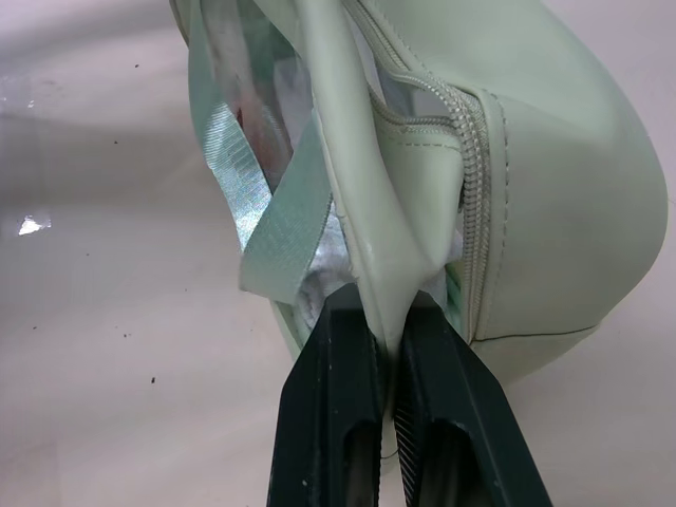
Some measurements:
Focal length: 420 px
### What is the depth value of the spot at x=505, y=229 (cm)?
8.1 centimeters

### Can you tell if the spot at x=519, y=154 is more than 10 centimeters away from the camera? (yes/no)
no

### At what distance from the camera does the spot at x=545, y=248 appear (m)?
0.087 meters

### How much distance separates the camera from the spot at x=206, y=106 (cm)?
17.3 centimeters

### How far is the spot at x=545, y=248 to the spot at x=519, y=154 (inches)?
0.9 inches

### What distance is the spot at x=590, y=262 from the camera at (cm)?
9.3 centimeters

